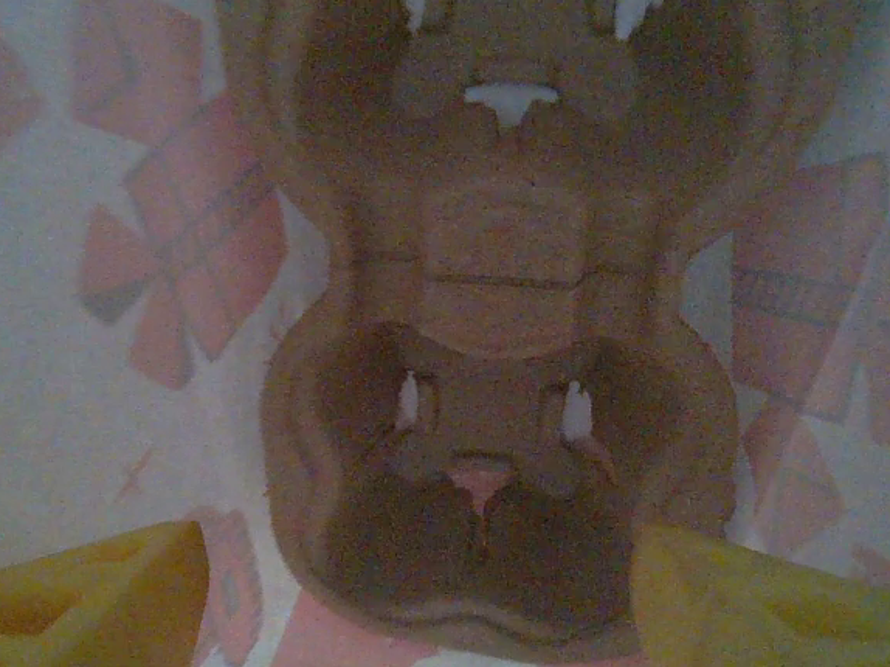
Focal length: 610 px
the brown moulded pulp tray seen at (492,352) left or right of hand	right
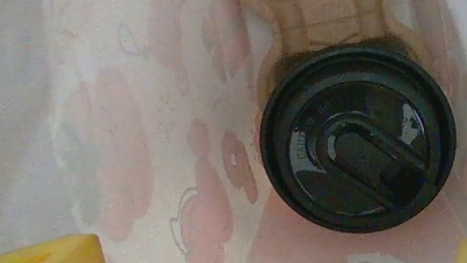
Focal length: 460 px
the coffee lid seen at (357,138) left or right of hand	right
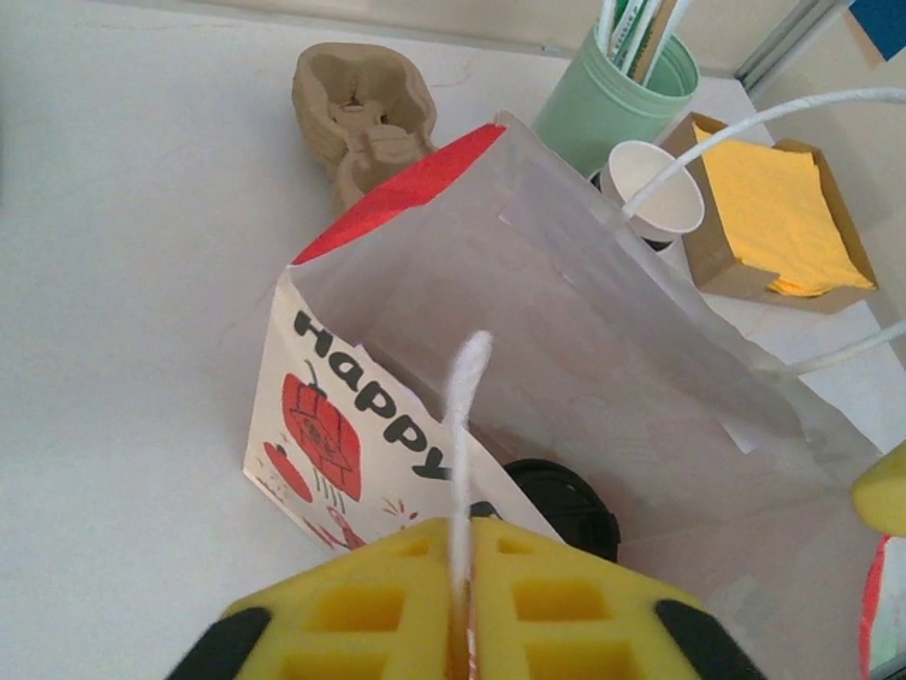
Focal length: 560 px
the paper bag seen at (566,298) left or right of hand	right
